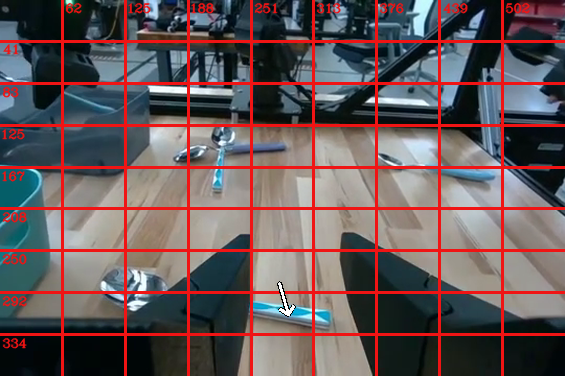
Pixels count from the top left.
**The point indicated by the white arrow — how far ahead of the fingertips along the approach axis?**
11.0 cm

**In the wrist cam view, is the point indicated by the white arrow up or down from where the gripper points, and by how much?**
11.8 cm down

